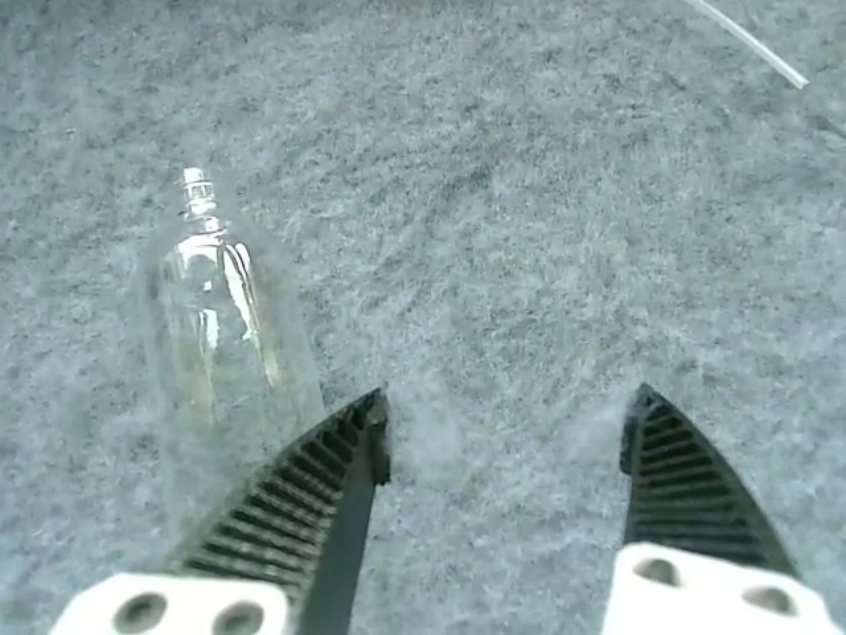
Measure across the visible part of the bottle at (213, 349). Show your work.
Real span ≈ 4.9 cm
Edges: (148, 357), (307, 339)
Apparent span = √((307 - 148)² + (357 - 339)²) = 160 px
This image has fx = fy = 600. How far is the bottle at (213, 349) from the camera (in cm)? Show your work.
Depth = focal length · real span / apparent span = 600 · 4.9 / 160 = 18.4 cm
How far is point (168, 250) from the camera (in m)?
0.194
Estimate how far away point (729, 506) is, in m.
0.092
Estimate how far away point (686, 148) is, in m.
0.198
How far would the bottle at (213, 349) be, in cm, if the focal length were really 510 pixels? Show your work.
Depth = focal length · real span / apparent span = 510 · 4.9 / 160 = 15.6 cm
